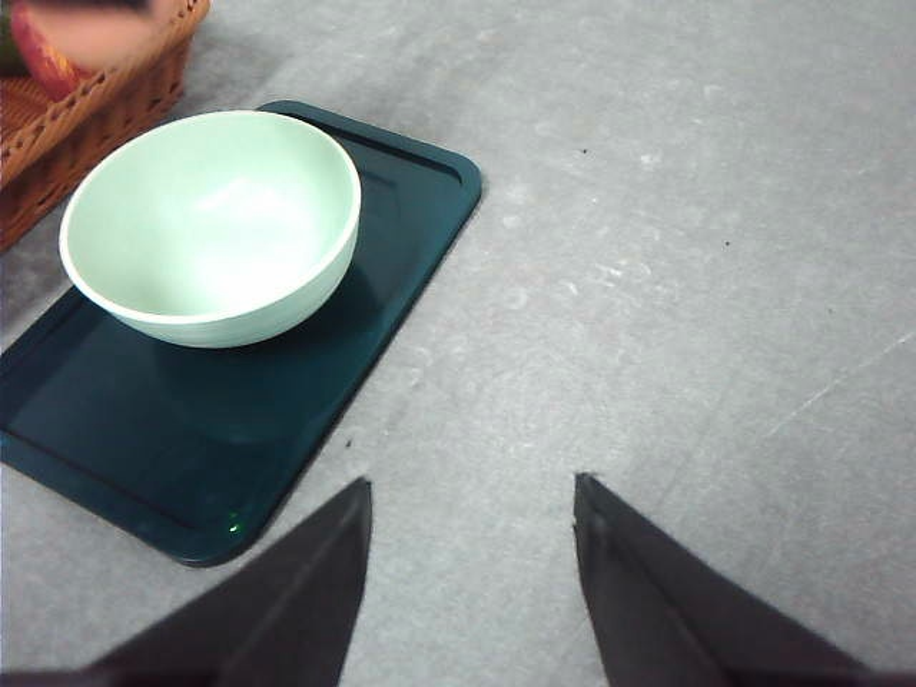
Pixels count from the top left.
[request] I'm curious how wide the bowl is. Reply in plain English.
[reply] Just about 13.2 cm.
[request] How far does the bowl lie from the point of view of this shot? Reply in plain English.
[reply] The bowl sits about 34.9 cm away.
